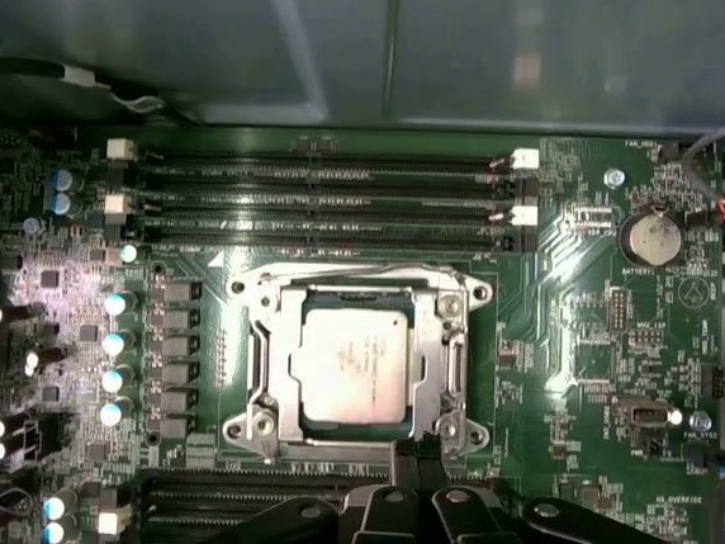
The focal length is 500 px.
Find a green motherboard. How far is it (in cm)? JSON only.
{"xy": [572, 246], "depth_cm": 19.6}
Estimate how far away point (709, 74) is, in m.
0.140
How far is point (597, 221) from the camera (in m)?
0.197
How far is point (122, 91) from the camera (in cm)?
17.1
